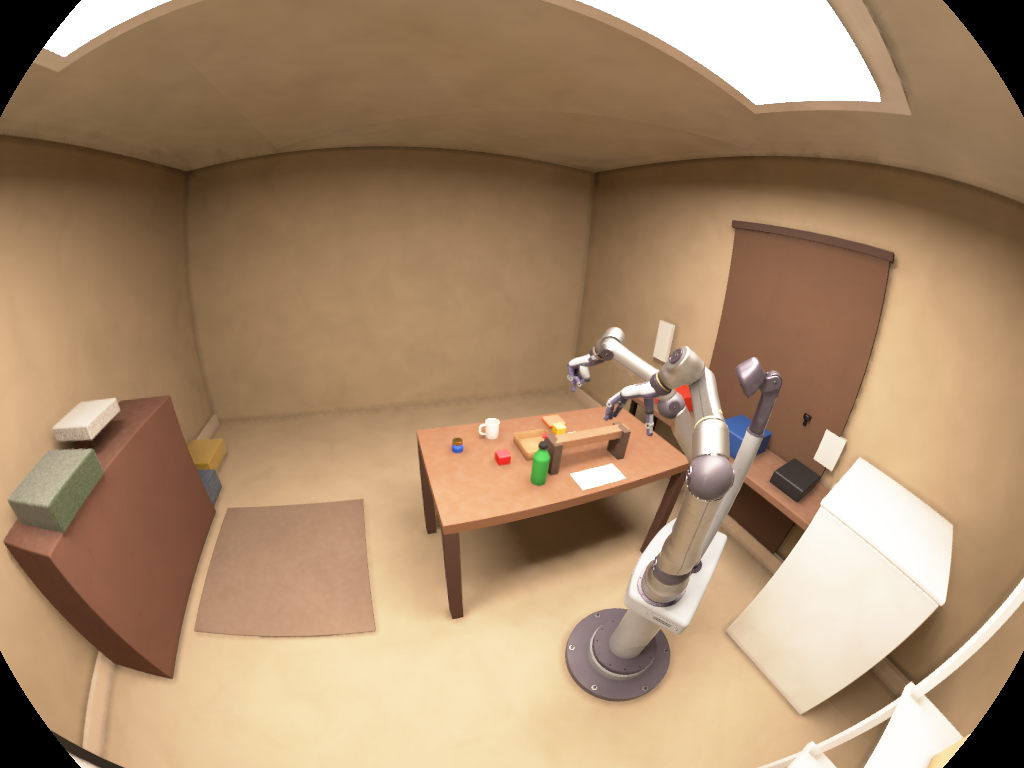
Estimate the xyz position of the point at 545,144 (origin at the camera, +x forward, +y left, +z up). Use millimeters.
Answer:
(2422, -280, 1999)

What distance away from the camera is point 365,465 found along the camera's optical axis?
2588 mm

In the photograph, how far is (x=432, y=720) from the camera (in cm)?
95.9

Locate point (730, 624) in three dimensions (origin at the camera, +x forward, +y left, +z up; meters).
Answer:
(1.375, -1.249, -1.374)

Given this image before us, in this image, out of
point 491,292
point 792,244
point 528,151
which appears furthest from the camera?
point 491,292

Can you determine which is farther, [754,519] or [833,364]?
[754,519]

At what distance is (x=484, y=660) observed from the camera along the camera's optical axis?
1.281m

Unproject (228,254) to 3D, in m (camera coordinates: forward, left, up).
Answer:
(2.288, 2.598, 1.187)

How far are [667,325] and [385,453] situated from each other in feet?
8.424

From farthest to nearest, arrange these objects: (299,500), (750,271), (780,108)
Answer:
(299,500)
(750,271)
(780,108)

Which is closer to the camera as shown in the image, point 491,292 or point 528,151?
point 528,151

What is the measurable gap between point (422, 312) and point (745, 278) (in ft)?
9.113

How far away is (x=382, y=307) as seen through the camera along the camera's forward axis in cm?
308.7

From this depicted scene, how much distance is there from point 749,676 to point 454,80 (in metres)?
3.435

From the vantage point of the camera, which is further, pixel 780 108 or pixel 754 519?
pixel 754 519

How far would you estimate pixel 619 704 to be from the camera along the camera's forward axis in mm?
1050

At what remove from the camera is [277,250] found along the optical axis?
8.150ft

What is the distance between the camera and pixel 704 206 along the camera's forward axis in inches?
82.36

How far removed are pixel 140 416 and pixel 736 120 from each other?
3.621m

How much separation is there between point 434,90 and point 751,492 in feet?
10.399

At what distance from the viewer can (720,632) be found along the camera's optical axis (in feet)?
4.398

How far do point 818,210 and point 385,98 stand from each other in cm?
259.7

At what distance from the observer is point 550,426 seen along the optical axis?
1.881 m
